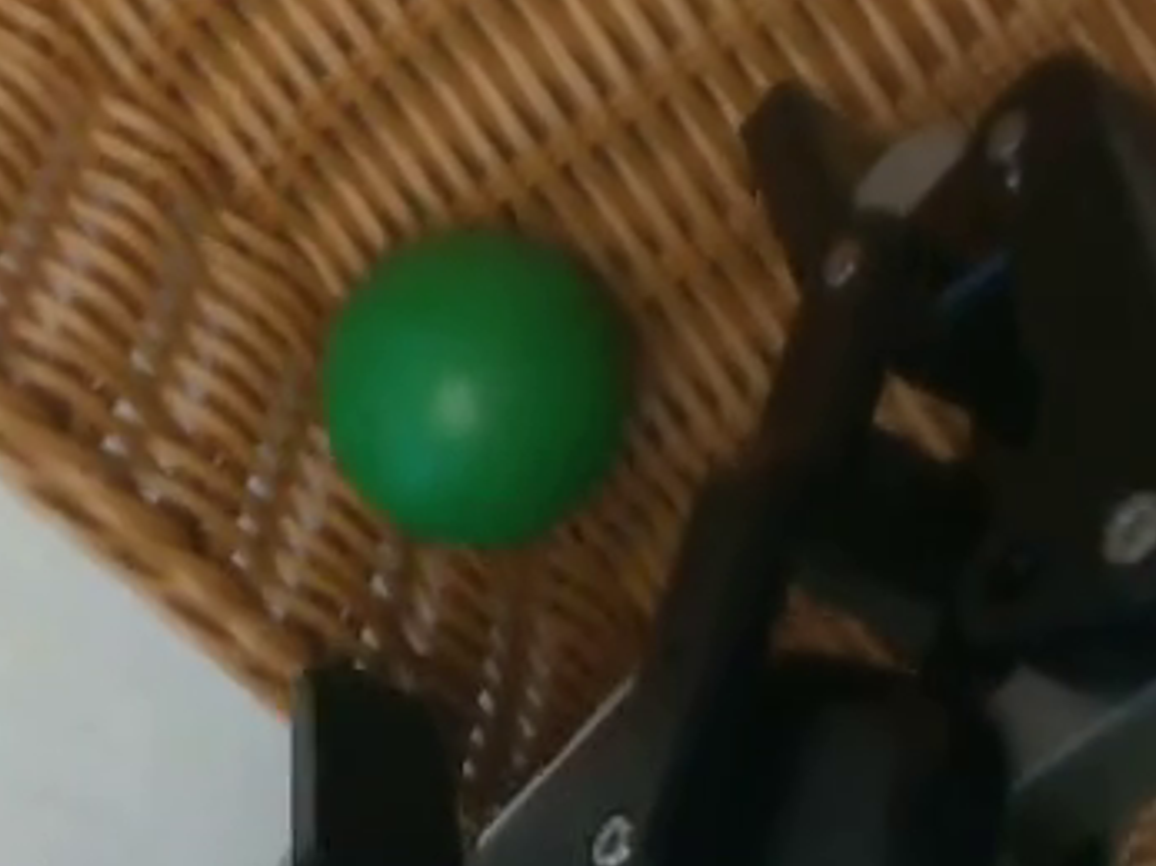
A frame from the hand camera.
grip width for the green ball seen at (481, 351): 42 mm.
the green ball seen at (481, 351) z-depth: 268 mm.
